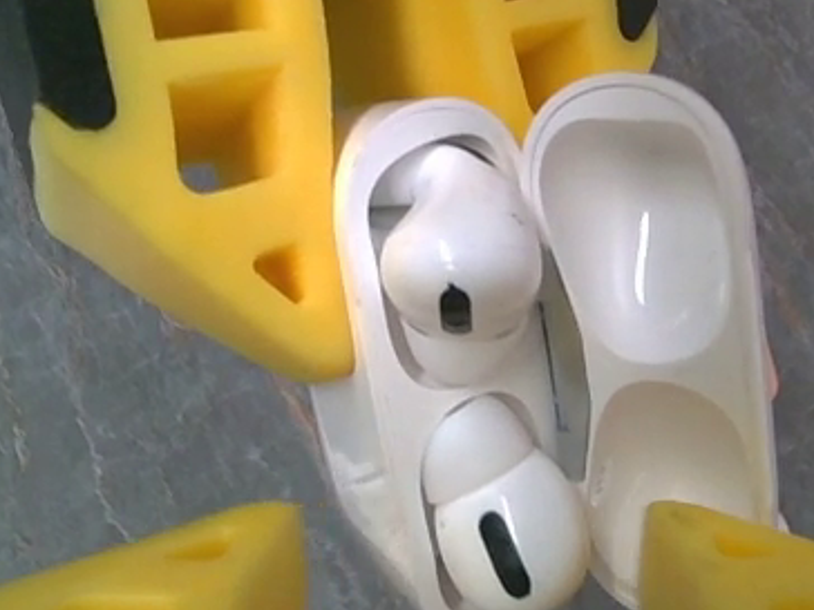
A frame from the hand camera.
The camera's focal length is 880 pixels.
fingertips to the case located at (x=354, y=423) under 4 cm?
Yes
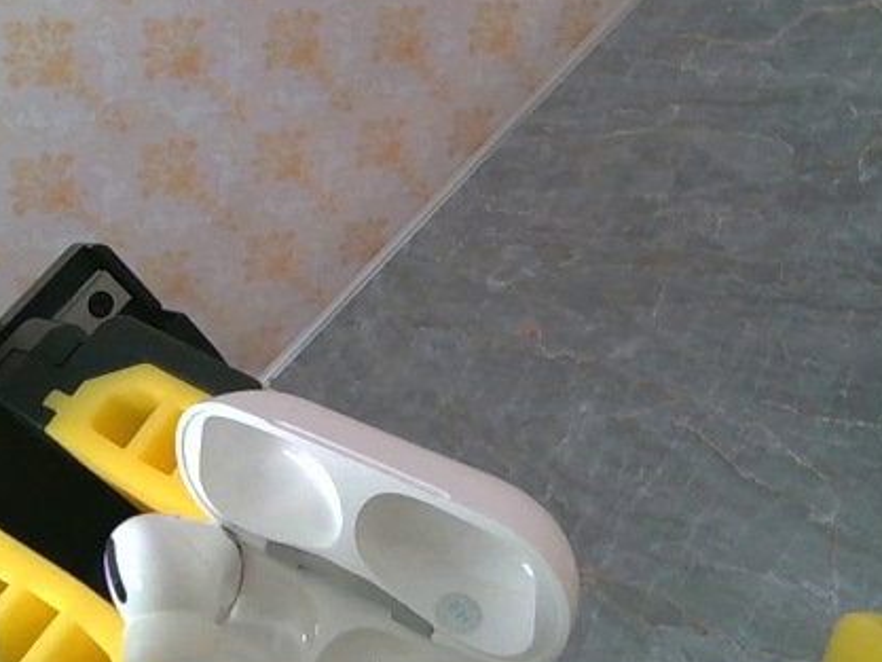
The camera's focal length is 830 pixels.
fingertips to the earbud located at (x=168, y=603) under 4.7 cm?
Yes
